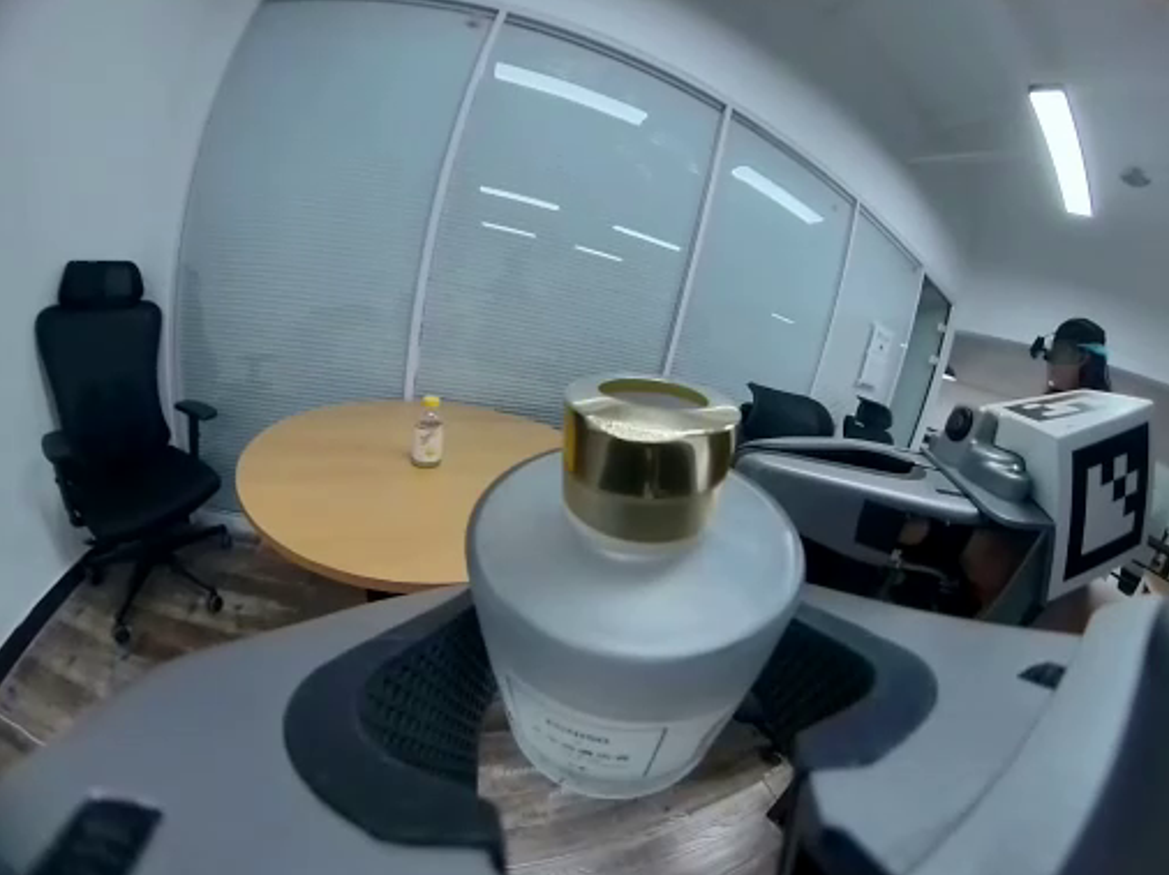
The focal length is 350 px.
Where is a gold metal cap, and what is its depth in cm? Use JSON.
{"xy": [648, 446], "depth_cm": 4.5}
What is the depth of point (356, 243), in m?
1.007
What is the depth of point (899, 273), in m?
2.181
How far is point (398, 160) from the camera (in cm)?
96.6
